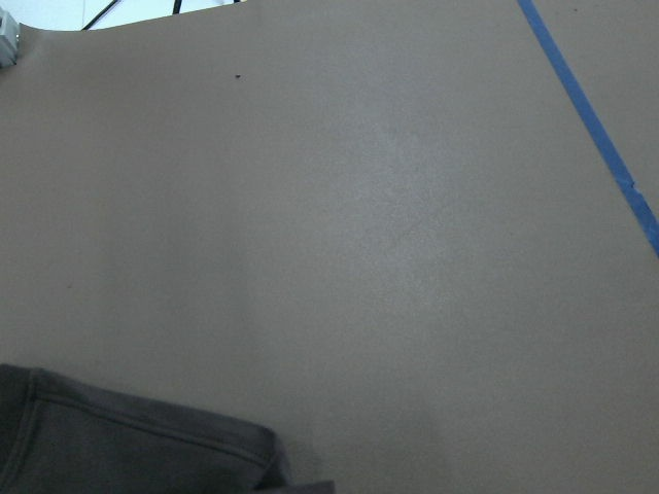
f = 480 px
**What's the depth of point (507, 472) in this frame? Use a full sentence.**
The estimated depth of point (507, 472) from the camera is 21.6cm.

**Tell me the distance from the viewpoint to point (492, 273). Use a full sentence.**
Point (492, 273) lies at roughly 25.9cm from the camera.

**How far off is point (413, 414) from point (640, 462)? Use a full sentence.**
Going straight from point (640, 462) to point (413, 414) covers 10.3cm.

